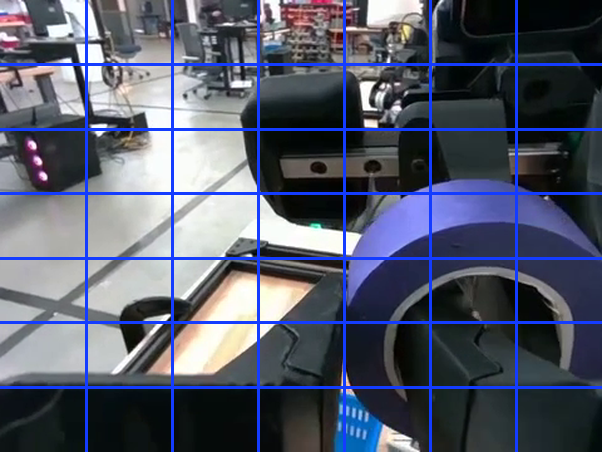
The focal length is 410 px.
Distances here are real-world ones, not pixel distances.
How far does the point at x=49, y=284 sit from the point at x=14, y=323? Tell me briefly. Close to 0.30 meters.
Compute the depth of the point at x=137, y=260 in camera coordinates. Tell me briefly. The point at x=137, y=260 sits about 2.49 meters away.
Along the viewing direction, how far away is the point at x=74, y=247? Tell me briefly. Approximately 2.64 meters.
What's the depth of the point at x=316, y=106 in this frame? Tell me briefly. The depth is 0.14 meters.
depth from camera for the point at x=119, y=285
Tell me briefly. Roughly 2.26 meters.
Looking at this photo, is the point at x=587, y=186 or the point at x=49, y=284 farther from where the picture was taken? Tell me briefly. That's the point at x=49, y=284.
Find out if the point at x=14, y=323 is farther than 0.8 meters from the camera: yes
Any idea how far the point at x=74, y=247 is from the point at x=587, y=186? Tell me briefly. The distance is about 2.95 meters.
